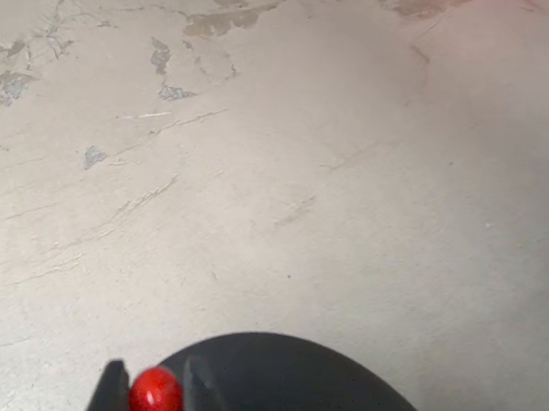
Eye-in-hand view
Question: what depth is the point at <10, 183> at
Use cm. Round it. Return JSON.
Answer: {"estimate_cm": 30}

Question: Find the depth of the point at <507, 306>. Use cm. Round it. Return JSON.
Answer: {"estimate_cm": 25}

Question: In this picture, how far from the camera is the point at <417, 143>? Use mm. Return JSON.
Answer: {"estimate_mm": 296}

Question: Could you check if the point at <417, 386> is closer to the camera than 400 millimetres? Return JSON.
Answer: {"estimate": true}

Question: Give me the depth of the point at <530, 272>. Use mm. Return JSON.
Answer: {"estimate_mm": 259}

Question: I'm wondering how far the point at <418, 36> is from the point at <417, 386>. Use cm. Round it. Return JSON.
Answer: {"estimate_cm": 21}

